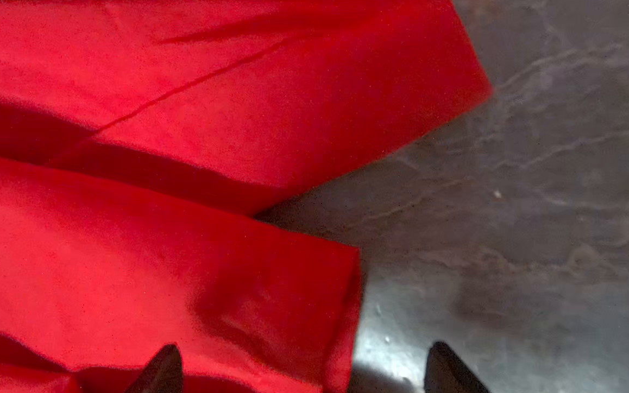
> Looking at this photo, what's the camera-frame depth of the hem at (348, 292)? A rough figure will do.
12 centimeters
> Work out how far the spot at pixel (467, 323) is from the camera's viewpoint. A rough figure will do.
11 centimeters
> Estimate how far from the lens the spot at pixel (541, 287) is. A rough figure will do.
11 centimeters
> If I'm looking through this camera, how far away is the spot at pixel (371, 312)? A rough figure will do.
12 centimeters
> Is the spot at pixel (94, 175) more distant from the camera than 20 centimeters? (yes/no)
no
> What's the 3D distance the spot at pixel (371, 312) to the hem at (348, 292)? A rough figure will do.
1 centimeter
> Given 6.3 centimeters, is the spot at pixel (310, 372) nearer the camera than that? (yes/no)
no
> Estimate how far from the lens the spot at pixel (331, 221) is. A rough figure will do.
12 centimeters
